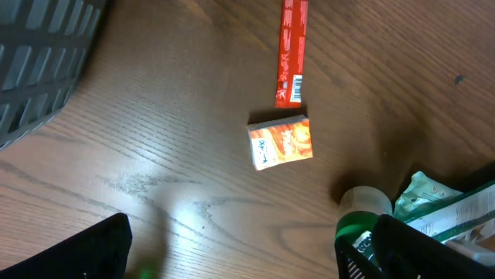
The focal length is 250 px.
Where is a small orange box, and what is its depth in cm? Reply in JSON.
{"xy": [279, 136], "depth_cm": 29.4}
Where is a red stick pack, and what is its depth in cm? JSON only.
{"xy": [286, 77], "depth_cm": 29.8}
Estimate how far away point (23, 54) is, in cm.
14.5
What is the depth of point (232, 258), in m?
0.369
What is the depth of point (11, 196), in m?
0.291
